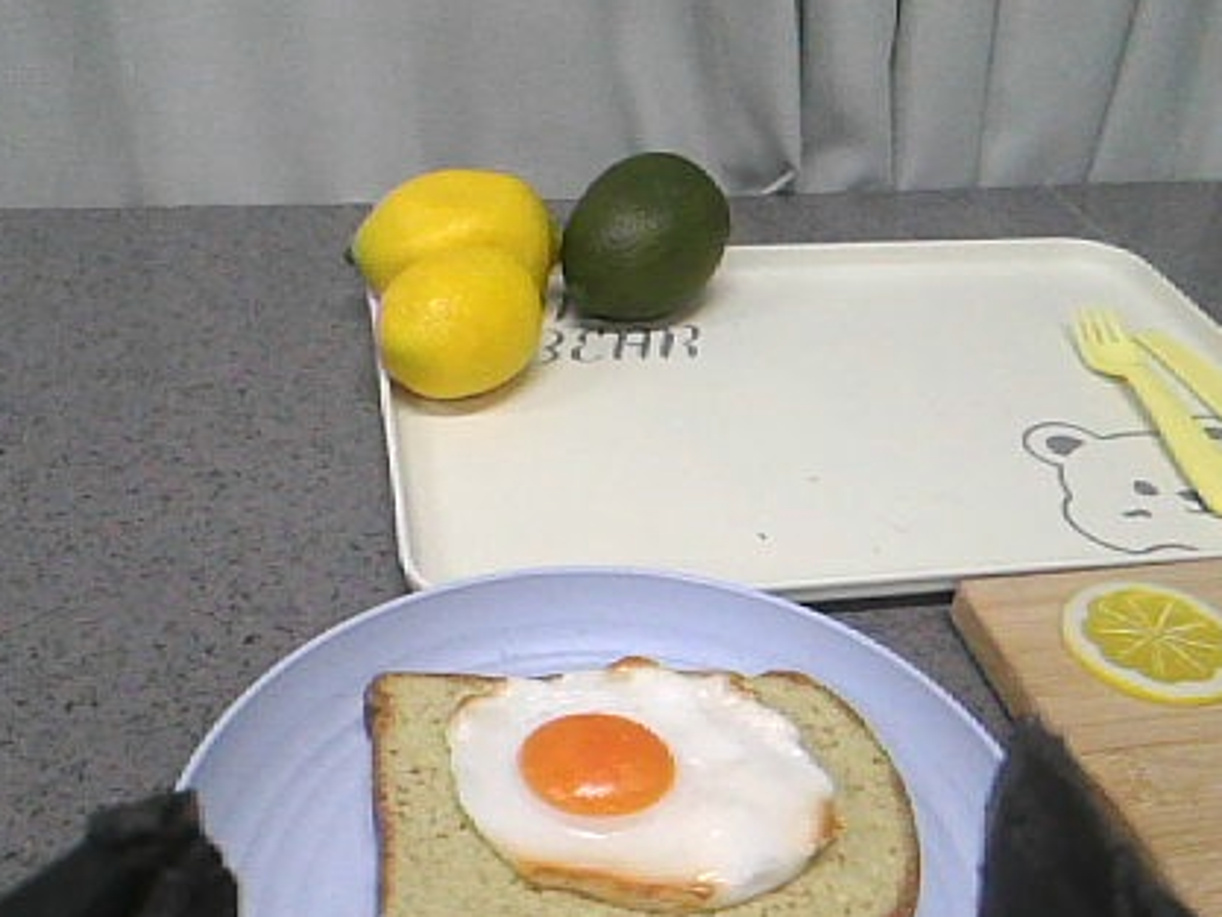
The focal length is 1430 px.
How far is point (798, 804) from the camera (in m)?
0.370
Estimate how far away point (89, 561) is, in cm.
48.6
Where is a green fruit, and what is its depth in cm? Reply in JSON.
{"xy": [646, 232], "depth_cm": 60.6}
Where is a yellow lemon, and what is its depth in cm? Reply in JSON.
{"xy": [464, 314], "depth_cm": 55.0}
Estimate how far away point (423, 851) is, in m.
0.362
